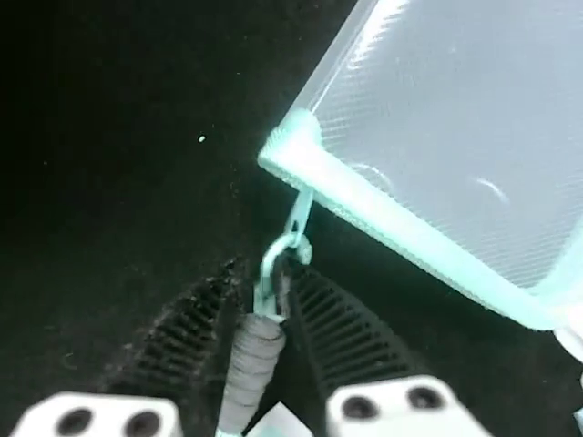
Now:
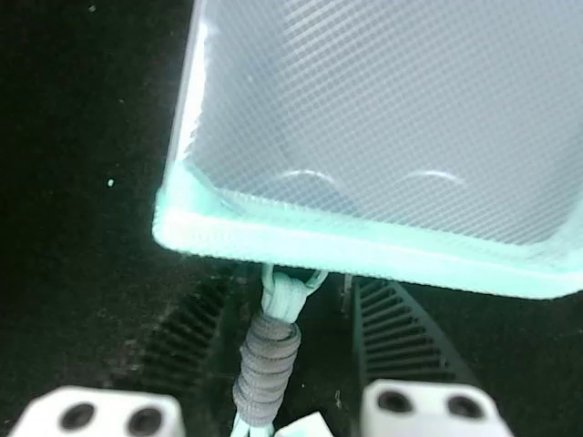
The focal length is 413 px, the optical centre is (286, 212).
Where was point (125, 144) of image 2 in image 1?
[227, 110]
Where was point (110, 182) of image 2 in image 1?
[201, 138]
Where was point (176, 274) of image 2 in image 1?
[226, 244]
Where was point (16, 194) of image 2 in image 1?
[103, 123]
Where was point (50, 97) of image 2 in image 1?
[177, 50]
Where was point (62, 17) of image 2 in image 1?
out of view
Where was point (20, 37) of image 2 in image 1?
out of view
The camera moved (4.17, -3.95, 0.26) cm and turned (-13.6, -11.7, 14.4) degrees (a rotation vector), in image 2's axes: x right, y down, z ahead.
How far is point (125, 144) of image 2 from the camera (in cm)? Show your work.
Match in image 1: (227, 110)
Lens distortion: small
Corrected for the turn = (227, 110) rotated by (13.6, 11.7, -14.4) degrees = (272, 10)
Disparity in x = 272 − 125 = 147 px
Pixels from centre = 272 − 286 = -14 px
Depth = (focal length × move right − pixels from centre × move ahead) / disparity = (413 × 4.17 − (-14) × 0.26) / 147 = (1722.21 − (-3.64)) / 147 = 1725.85 / 147 = 11.7 cm
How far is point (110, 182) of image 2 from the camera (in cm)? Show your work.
Match in image 1: (201, 138)
Lens distortion: small
Corrected for the turn = (201, 138) rotated by (13.6, 11.7, -14.4) degrees = (254, 49)
Disparity in x = 254 − 110 = 144 px
Pixels from centre = 254 − 286 = -32 px
Depth = (focal length × move right − pixels from centre × move ahead) / disparity = (413 × 4.17 − (-32) × 0.26) / 144 = (1722.21 − (-8.32)) / 144 = 1730.53 / 144 = 12.0 cm
